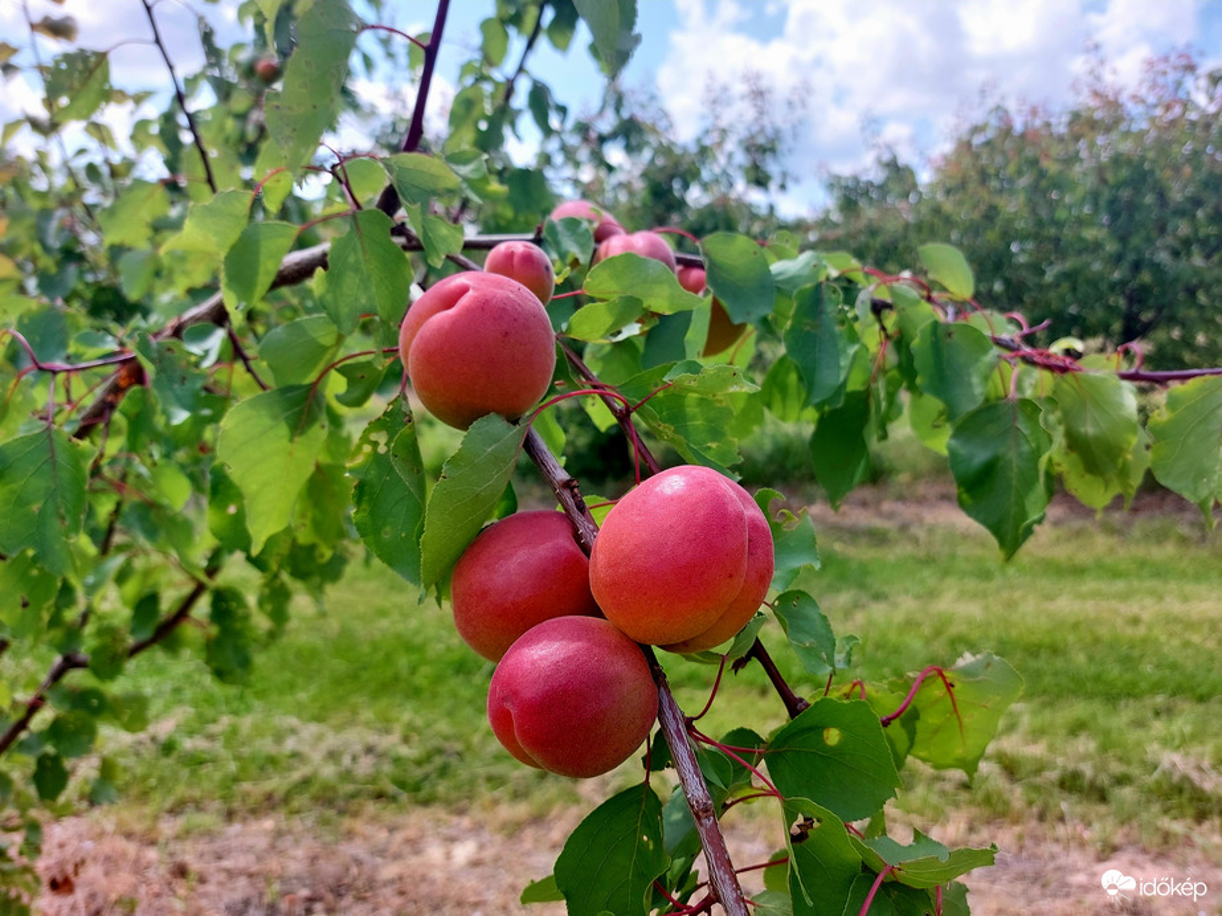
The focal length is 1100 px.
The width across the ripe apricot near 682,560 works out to 1.9 inches.
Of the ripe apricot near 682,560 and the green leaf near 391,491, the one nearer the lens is the ripe apricot.
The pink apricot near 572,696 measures 1.8 inches across.
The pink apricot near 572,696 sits 11.5 inches from the camera.
